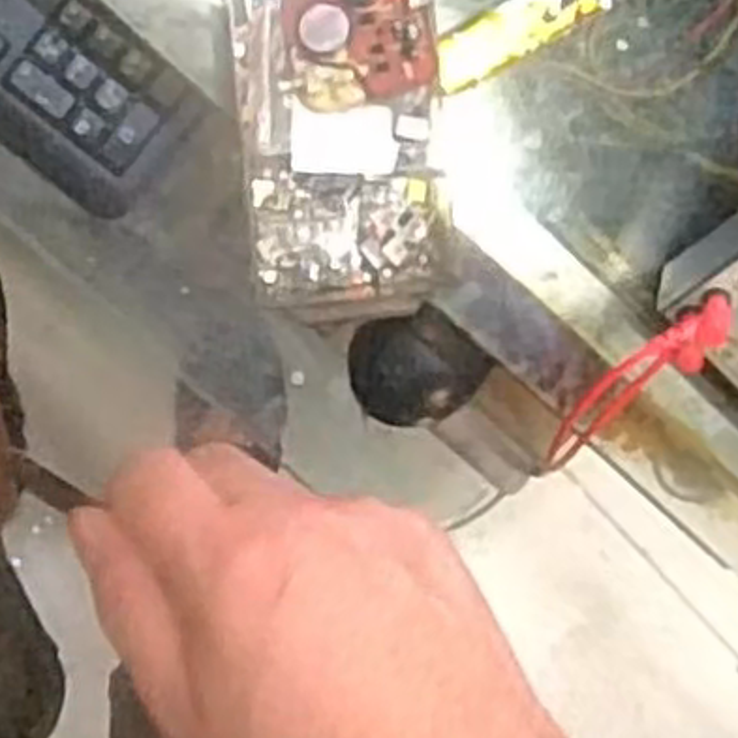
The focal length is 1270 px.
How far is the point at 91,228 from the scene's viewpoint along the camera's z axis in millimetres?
646

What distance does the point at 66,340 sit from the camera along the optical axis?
1.373m

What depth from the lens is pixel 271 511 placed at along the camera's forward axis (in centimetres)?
35.7

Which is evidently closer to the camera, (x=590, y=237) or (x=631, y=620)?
(x=590, y=237)

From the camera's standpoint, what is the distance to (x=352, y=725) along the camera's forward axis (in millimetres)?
331

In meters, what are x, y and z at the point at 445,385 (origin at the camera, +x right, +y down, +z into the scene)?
(0.039, 0.008, 0.673)

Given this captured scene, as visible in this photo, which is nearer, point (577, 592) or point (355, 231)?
point (355, 231)

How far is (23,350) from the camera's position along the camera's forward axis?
1.358m

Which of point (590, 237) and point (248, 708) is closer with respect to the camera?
point (248, 708)

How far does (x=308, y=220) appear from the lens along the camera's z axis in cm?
51.3

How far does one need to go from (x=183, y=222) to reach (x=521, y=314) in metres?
0.194

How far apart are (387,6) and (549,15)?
0.075 metres

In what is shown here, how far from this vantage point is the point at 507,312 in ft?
1.844

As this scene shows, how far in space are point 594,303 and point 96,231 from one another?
0.839 feet

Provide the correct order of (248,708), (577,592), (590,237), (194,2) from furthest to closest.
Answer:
1. (577,592)
2. (590,237)
3. (194,2)
4. (248,708)

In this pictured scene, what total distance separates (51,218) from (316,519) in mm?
351

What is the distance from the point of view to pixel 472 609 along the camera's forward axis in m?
0.367

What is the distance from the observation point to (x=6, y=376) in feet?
4.293

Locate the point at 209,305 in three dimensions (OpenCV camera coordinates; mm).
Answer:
(-85, -34, 670)

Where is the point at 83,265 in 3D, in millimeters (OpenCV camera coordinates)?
(-150, -54, 654)

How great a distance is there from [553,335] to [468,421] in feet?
0.431

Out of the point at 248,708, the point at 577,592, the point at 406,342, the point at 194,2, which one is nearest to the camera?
the point at 248,708

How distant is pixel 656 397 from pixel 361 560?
0.885 ft
